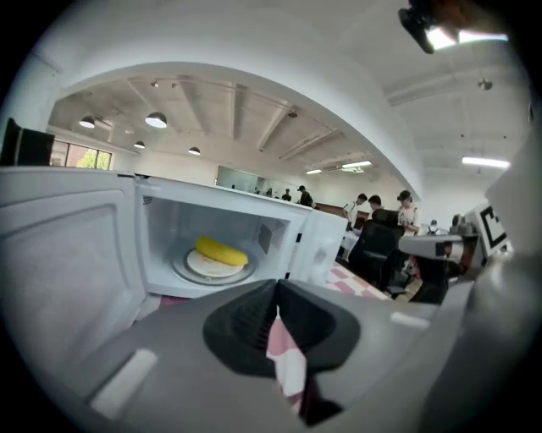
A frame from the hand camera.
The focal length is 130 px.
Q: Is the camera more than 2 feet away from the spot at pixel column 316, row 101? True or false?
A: True.
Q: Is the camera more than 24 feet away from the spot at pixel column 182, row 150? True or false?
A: False.
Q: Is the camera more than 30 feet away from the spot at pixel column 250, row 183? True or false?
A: False.
